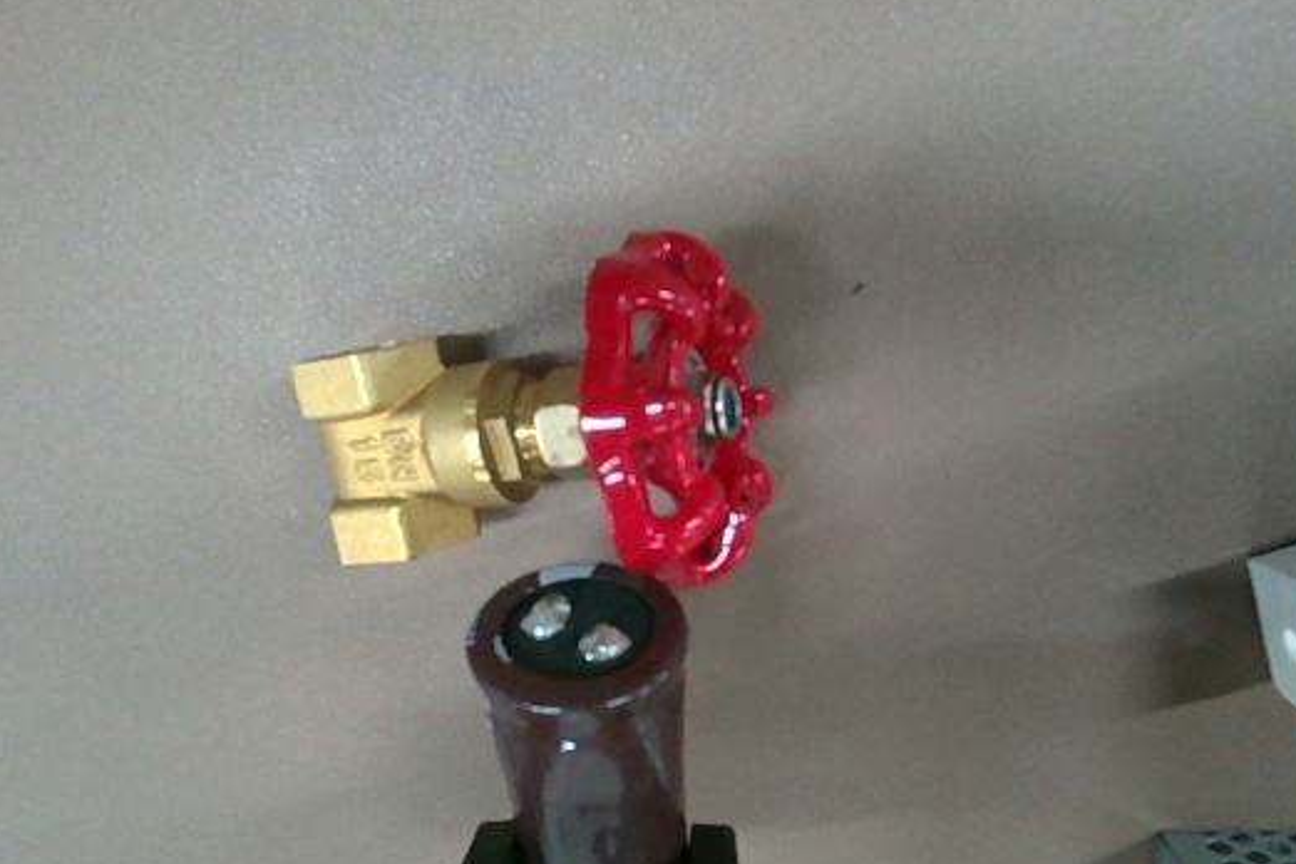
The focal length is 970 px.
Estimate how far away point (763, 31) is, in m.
0.151
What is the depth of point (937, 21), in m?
0.148
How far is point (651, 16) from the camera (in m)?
0.151
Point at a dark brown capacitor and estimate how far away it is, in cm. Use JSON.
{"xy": [587, 763], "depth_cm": 12.7}
